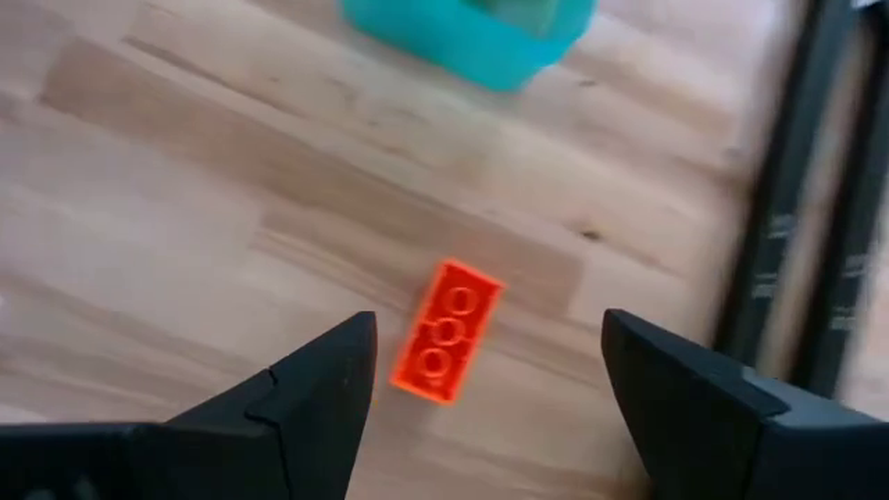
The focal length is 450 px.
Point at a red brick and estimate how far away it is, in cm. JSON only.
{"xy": [445, 334], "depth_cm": 21.9}
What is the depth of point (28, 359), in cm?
20.5
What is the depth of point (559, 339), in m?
0.252
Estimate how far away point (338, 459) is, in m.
0.081
